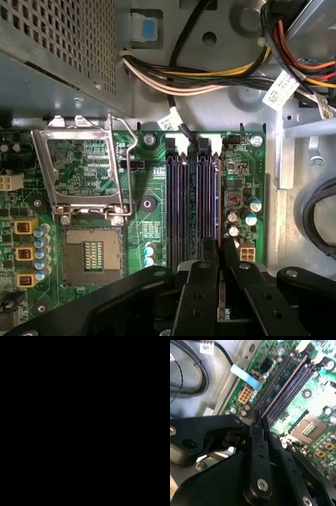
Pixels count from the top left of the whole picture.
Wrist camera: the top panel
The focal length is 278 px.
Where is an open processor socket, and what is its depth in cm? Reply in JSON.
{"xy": [91, 255], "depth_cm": 19.0}
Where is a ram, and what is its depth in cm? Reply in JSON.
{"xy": [215, 210], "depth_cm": 17.7}
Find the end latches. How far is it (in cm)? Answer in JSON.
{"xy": [206, 145], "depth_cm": 16.7}
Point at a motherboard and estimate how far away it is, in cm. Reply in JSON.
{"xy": [149, 210], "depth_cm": 18.9}
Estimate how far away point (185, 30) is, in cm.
18.8
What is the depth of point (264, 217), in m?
0.20
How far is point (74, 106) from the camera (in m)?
0.13
